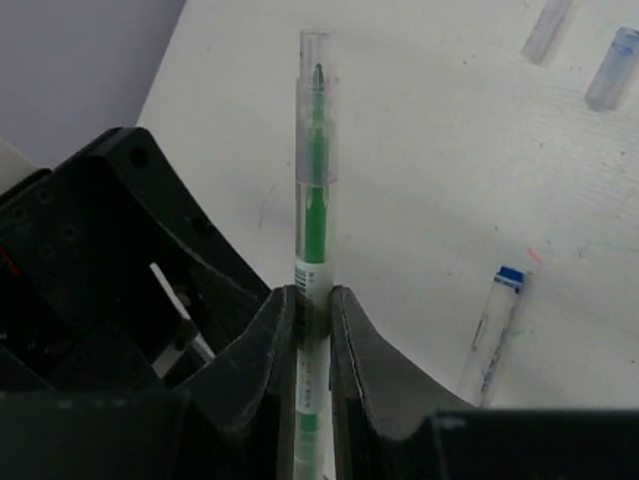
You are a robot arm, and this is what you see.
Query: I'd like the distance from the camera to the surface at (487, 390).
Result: 32.8 cm
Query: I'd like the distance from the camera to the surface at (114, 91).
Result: 66.0 cm
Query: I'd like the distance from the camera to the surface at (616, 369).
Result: 28.6 cm
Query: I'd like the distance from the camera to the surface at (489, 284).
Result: 33.7 cm
